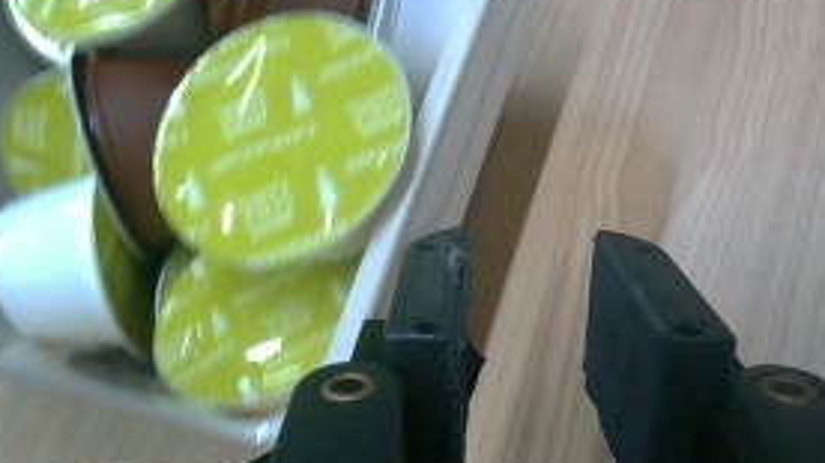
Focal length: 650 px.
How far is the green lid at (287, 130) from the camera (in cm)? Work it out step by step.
True size ~ 5.6 cm
Opposite edges: (211, 258), (352, 23)
Apparent size = sqrt((352 - 211)**2 + (258 - 23)**2) = 274 px
Depth = focal length * true size / apparent size = 650 * 5.6 / 274 = 13.3 cm
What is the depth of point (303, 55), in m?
0.133
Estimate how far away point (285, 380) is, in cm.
13.4
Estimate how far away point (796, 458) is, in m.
0.060
